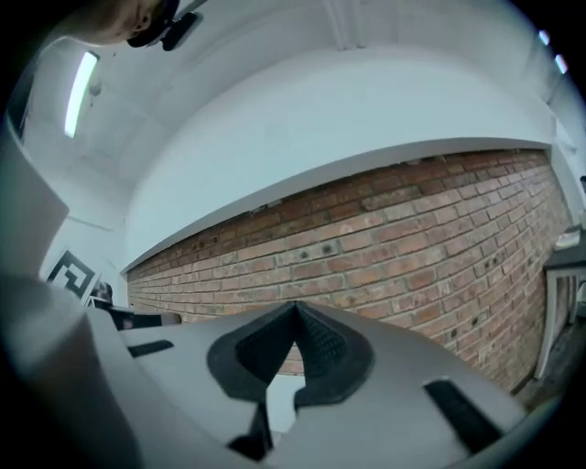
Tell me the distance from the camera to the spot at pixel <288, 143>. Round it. Close to 18 in.
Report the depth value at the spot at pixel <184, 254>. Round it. About 30 in from the camera.
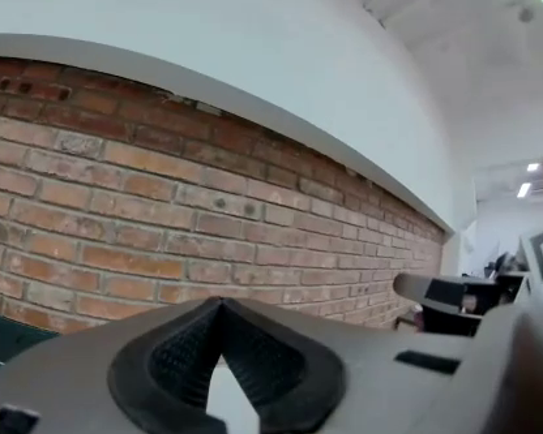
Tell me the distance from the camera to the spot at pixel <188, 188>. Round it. Close to 17 in.
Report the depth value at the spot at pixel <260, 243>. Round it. About 22 in from the camera.
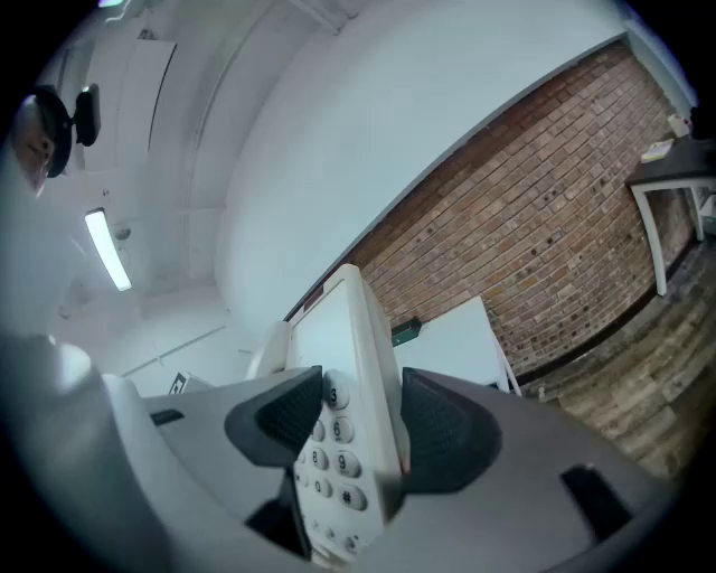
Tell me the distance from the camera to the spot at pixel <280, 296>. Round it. Close to 61 in.
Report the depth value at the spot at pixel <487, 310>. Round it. About 33 in from the camera.
